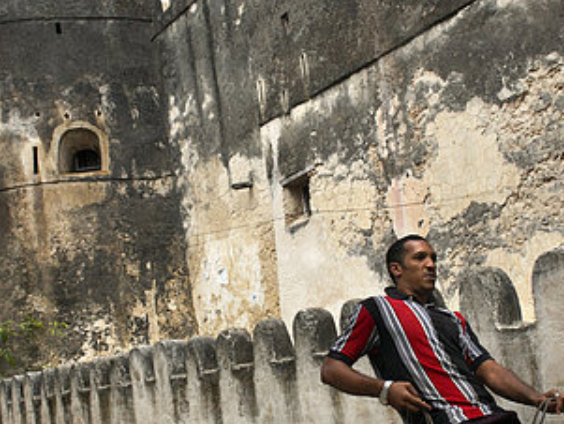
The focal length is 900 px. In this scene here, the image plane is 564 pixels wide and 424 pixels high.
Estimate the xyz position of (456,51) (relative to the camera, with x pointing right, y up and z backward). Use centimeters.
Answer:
(204, 187, -1061)

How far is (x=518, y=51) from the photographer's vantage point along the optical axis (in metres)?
9.82

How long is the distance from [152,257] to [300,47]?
17.6 feet

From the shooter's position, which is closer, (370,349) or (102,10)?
(370,349)

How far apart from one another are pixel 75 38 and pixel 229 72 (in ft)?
13.0

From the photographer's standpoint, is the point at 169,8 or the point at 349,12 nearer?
the point at 349,12

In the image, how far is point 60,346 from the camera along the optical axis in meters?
15.8

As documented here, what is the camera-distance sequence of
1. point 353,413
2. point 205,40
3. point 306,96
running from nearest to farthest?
point 353,413 < point 306,96 < point 205,40

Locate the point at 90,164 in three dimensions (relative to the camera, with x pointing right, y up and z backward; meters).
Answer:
(-3.89, 0.97, -18.27)

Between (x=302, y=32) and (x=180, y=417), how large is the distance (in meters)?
7.42

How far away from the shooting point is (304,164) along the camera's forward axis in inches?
517

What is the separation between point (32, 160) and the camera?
54.4 ft

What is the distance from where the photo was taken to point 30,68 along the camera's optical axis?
55.8 ft

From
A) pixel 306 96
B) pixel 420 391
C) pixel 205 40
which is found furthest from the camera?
pixel 205 40

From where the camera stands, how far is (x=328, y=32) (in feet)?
41.5

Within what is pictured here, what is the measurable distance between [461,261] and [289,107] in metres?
4.17

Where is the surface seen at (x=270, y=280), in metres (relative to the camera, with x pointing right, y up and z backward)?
(-0.18, -1.08, -14.06)

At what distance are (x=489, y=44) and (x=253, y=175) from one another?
5.23 metres

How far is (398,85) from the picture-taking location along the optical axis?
11.4 m

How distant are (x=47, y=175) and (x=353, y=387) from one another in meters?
14.2

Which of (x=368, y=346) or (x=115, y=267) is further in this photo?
(x=115, y=267)

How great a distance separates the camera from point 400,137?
11.4 meters

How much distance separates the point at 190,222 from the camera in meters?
16.5
